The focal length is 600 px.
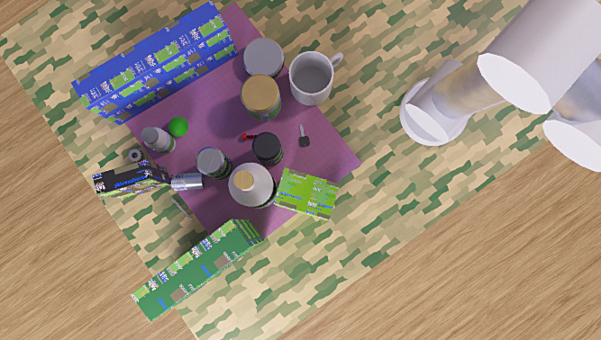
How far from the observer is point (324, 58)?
115.0 cm

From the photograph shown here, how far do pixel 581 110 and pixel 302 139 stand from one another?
1.975 ft

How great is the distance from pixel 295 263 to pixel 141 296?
0.374 m

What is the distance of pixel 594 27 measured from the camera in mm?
663

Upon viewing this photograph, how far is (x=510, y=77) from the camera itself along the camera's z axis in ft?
2.281

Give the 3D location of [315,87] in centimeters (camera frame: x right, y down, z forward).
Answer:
(3.1, -17.0, 123.9)

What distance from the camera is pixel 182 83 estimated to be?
121.5 centimetres

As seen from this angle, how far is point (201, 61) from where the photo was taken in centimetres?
116.0

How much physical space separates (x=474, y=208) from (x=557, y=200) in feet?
0.960

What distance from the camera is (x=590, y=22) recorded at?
2.164ft

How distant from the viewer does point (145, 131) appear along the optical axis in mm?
1109

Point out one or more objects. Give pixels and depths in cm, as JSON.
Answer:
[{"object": "box", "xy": [196, 267], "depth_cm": 92.6}, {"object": "can", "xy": [263, 58], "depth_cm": 121.4}, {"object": "ball", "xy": [178, 126], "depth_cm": 120.0}]

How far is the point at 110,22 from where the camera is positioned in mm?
1263

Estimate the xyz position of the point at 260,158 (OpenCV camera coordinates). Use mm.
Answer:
(-73, -21, 1100)

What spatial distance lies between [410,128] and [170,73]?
0.479m
